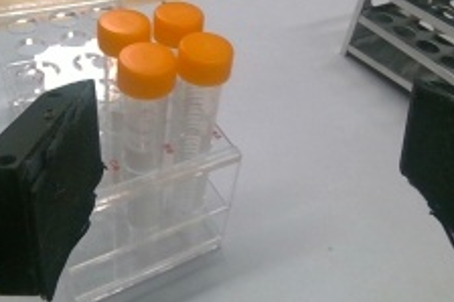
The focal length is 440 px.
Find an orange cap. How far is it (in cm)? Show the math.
Location: (144, 59)
Edge pixels: (118, 70), (175, 70)
Size in the image = 175 - 118 = 57 px
True size ≈ 1.9 cm
Depth = focal length * true size / size in the image = 440 * 1.9 / 57 = 14.7 cm
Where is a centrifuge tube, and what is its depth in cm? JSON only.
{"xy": [205, 53], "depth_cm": 16.0}
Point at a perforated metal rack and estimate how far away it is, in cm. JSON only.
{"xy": [438, 25], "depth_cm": 31.2}
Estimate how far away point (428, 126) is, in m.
0.090
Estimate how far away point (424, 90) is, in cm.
9.1
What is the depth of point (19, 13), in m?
0.260
